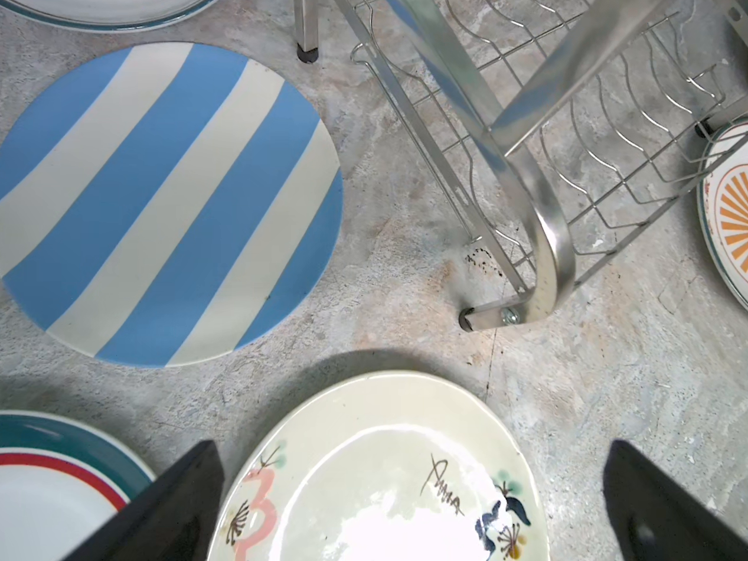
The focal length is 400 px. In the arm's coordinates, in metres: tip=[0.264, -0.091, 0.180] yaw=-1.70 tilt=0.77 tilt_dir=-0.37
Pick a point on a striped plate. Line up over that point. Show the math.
Striped plate: at (166, 179)
Where the gripper would land: (350, 394)
Error right in the image ≈ -0.123 m
Error up in the image ≈ 0.125 m
Image right, in the arm's axes = (cos(yaw), sin(yaw)) = (cos(-1.70), sin(-1.70)) = (-0.129, -0.992)
Image up, in the arm's axes = (-sin(yaw), cos(yaw)) = (0.992, -0.129)
Move = error right × image right + error up × image up = -0.123 × (-0.129, -0.992) + 0.125 × (0.992, -0.129) = (0.140, 0.106) m
New position = tip + move = (0.264, -0.091) + (0.140, 0.106) = (0.404, 0.015) m
Distance to move = √(0.140² + 0.106²) = 0.176 m
Already lined up (within 0.02 m)? 0.176 ≥ 0.02, so no
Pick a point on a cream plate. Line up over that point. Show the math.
Cream plate: at (386, 482)
Where the gripper would land: (350, 394)
Error right in the image ≈ 0.026 m
Error up in the image ≈ -0.051 m
Image right, in the arm's axes = (cos(yaw), sin(yaw)) = (cos(-1.70), sin(-1.70)) = (-0.129, -0.992)
Image up, in the arm's axes = (-sin(yaw), cos(yaw)) = (0.992, -0.129)
Move = error right × image right + error up × image up = 0.026 × (-0.129, -0.992) + (-0.051) × (0.992, -0.129) = (-0.054, -0.019) m
New position = tip + move = (0.264, -0.091) + (-0.054, -0.019) = (0.210, -0.110) m
Distance to move = √((-0.054)² + (-0.019)²) = 0.057 m
Already lined up (within 0.02 m)? 0.057 ≥ 0.02, so no
